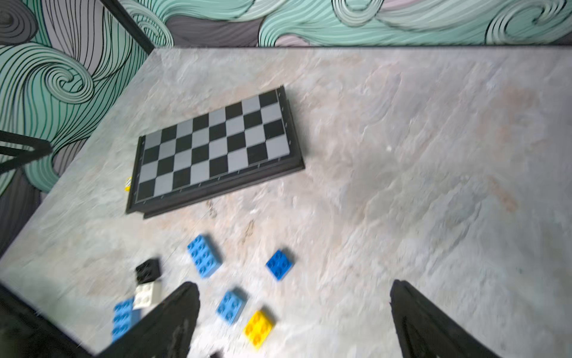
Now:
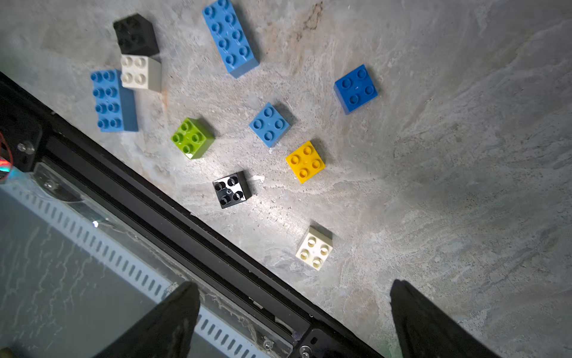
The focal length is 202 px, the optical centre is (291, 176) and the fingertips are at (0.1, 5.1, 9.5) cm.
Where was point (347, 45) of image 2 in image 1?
[271, 237]
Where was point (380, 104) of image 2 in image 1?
[299, 267]
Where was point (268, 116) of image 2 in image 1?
[227, 300]
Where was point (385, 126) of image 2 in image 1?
[308, 281]
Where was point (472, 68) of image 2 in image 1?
[344, 228]
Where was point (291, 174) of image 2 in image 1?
[252, 343]
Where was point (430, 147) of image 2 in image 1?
[342, 287]
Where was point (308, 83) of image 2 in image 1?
[253, 267]
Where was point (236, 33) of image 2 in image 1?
[205, 253]
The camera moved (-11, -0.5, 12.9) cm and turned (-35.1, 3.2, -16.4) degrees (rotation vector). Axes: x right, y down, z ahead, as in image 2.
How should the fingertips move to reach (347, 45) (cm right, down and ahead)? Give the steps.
In image 1: (271, 237)
Lens distortion: small
Without the rotation = (271, 237) rotated by (35.1, -3.2, 16.4) degrees = (260, 101)
Shift in x = 260 − 347 = -87 px
Pixels from centre = 260 − 291 = -31 px
Depth = (focal length × move right − pixels from centre × move ahead) / shift = (202 × (-11) − (-31) × 12.9) / (-87) = (-2222 − (-399.9)) / (-87) = -1822.1 / (-87) = 20.9 cm
Right of the camera ≈ 5.8 cm
Down from the camera ≈ -12.7 cm
From the fingertips = (right, down, depth) − fingertips = (5.8, -12.7, 20.9) − (0.1, 5.1, 9.5) = (5.7, -17.8, 11.4) cm
Is that point where the fingertips would close? no
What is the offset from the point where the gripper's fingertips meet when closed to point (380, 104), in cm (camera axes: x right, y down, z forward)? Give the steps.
In image 1: (299, 267)
Lens distortion: small
Without the rotation = (299, 267) rotated by (35.1, -3.2, 16.4) degrees = (280, 136)
Shift in x = 280 − 380 = -100 px
Pixels from centre = 280 − 291 = -11 px
Depth = (focal length × move right − pixels from centre × move ahead) / shift = (202 × (-11) − (-11) × 12.9) / (-100) = (-2222 − (-141.9)) / (-100) = -2080.1 / (-100) = 20.8 cm
Right of the camera ≈ 9.2 cm
Down from the camera ≈ -7.0 cm
From the fingertips = (right, down, depth) − fingertips = (9.2, -7.0, 20.8) − (0.1, 5.1, 9.5) = (9.1, -12.1, 11.3) cm
Is that point where the fingertips would close? no
